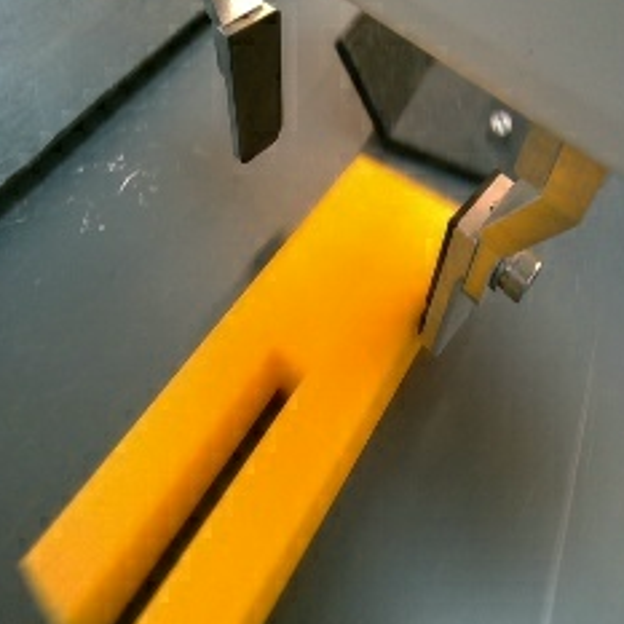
Query: Judging by depth only, is point (65,202) nearer to the viewer than point (440,384)? (yes/no)
Result: No
Query: Depth check: is point (440,277) in front of point (132,312) from the camera's point of view? (yes/no)
Result: Yes
Query: How much distance separates the camera from point (113,456)? Round it.
Result: ~0.12 m
